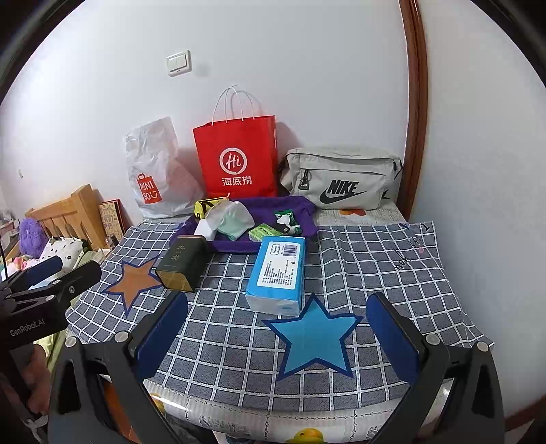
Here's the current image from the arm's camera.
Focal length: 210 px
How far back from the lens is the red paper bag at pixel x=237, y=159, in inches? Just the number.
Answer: 22.9
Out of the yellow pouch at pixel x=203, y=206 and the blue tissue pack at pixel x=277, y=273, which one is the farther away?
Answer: yellow pouch
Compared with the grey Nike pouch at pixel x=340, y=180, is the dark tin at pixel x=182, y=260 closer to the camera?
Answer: yes
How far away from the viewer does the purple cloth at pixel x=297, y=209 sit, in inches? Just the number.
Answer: 23.7
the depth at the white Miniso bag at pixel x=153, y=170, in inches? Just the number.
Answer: 20.5
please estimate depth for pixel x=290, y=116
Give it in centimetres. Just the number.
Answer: 60.8
